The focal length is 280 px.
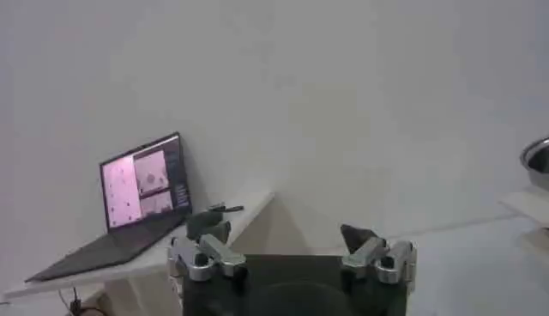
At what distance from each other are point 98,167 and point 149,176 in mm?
283

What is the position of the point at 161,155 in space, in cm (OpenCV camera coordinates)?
(-35.1, -0.8, 89.4)

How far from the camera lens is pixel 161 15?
0.84 m

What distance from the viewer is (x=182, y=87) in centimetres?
86.2

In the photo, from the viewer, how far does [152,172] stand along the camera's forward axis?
905 millimetres

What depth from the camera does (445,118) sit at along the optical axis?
0.63m

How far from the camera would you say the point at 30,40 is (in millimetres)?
1056

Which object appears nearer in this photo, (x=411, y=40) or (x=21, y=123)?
(x=411, y=40)

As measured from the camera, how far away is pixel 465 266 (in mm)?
529

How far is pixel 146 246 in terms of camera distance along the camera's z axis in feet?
2.13

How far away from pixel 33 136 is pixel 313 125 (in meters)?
1.16

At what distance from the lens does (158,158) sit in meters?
0.90

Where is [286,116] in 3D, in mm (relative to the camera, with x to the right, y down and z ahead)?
(39, -113, 764)

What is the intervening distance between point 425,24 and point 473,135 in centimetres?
26.5

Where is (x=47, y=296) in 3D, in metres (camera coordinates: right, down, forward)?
(-1.004, 0.616, 1.255)

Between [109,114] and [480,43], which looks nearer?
[480,43]

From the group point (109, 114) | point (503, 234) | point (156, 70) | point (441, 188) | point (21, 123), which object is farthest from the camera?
point (21, 123)

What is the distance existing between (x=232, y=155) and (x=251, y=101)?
169 mm

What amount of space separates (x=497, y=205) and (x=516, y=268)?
0.19 m

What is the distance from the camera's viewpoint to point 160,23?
2.793ft

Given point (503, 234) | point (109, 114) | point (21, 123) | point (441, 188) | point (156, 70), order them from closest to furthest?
1. point (503, 234)
2. point (441, 188)
3. point (156, 70)
4. point (109, 114)
5. point (21, 123)

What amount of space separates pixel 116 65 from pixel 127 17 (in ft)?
0.52

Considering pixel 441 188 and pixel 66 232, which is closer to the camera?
pixel 441 188
